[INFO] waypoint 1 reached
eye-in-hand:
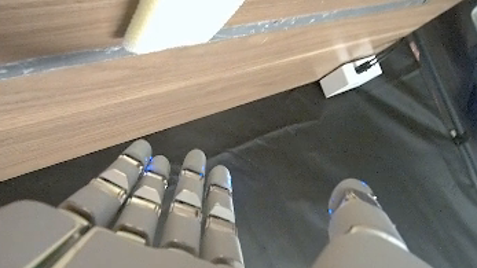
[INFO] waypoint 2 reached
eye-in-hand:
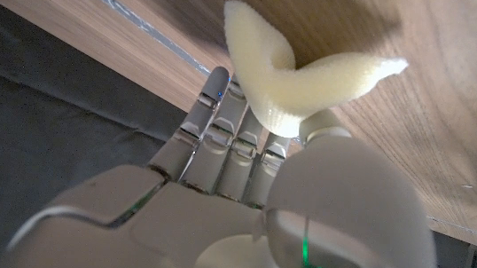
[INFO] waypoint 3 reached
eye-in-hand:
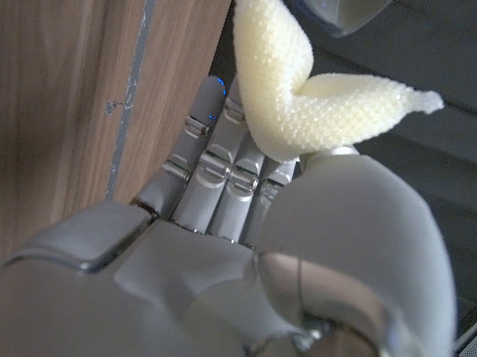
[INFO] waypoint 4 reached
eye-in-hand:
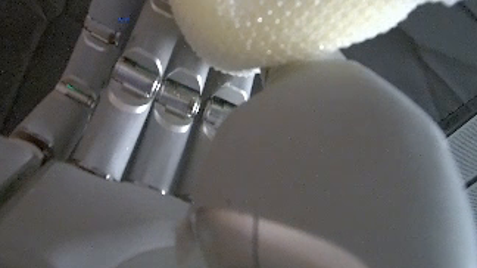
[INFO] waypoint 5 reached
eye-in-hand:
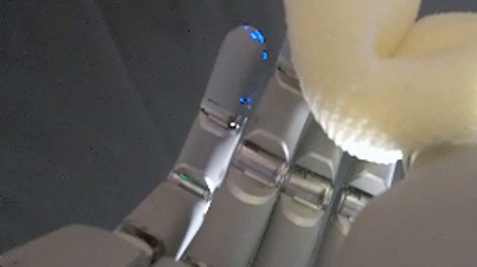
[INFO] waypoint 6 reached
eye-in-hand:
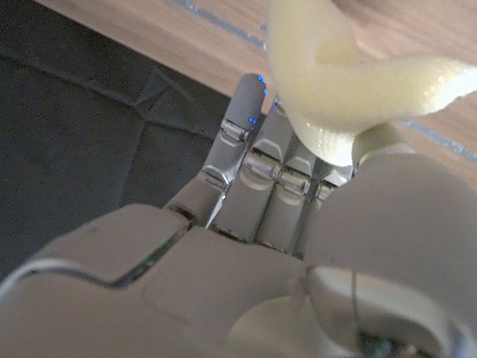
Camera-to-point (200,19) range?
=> approximately 0.283 meters
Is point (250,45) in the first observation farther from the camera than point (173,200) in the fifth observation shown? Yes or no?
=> yes
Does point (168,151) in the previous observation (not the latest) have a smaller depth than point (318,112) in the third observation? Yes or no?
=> no
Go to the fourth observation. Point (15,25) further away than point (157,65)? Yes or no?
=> yes
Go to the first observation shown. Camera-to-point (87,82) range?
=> approximately 0.251 meters
